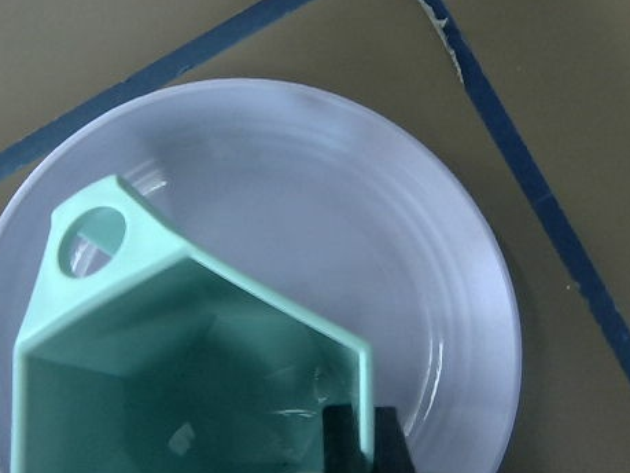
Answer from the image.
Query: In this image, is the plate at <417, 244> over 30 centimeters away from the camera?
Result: no
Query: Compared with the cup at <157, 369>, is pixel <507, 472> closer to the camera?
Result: no
